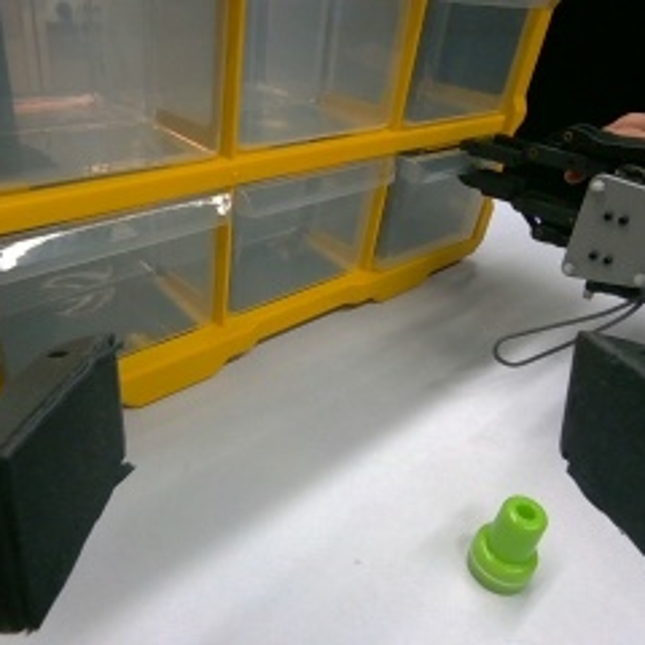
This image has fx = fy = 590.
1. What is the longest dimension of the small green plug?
0.041 metres
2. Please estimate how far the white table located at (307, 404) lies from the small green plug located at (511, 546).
0.127 metres
